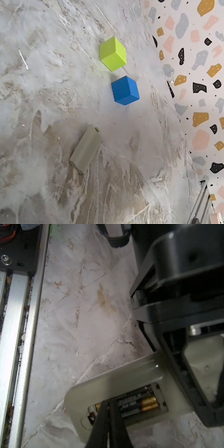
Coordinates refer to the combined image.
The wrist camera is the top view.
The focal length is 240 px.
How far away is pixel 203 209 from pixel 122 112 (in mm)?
376

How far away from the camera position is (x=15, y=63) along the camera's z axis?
247 millimetres

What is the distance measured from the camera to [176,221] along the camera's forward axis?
0.427 metres

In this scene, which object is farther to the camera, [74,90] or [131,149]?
[131,149]

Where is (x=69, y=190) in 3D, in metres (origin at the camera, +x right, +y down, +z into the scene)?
(-0.041, 0.074, 0.240)

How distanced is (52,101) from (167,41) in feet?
1.818

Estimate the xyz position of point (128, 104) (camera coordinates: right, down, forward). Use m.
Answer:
(0.031, -0.009, 0.419)

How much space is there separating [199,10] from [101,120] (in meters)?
0.523

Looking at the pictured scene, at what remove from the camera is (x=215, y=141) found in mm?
689

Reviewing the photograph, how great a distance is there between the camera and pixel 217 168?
2.264ft

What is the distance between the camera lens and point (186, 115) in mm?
724

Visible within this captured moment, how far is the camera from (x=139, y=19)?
63.1cm

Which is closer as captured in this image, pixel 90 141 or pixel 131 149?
pixel 90 141

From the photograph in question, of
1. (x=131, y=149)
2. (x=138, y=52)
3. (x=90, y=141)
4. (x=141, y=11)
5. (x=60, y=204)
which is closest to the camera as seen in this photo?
(x=60, y=204)

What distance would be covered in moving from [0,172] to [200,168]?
0.645 m

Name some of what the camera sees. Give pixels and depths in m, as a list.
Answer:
- beige cover (86,149): 0.279 m

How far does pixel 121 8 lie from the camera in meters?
0.546

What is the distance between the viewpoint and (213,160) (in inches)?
27.34
